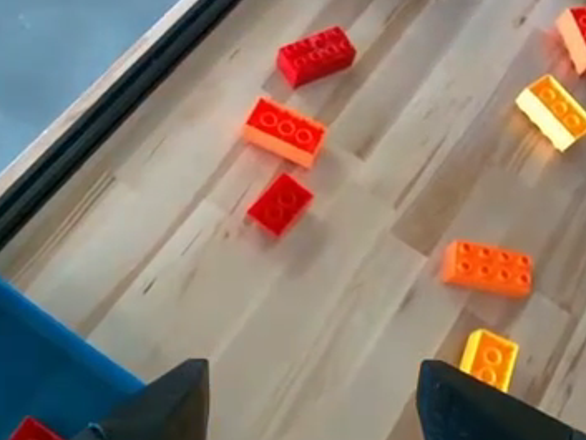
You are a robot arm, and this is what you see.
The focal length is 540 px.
- Give me a length estimate for the long orange block at <279, 130>. Answer in meters.
- roughly 0.064 metres
- For a 0.06 metres opening, is the long orange block at <279, 130> narrow enough?
- yes
- How long is it, the yellow-orange block at <563, 122> in meters?
- roughly 0.064 metres
- Teleop here, how wide is the yellow-orange block at <563, 122> so I can set the jaws in meters?
- roughly 0.037 metres
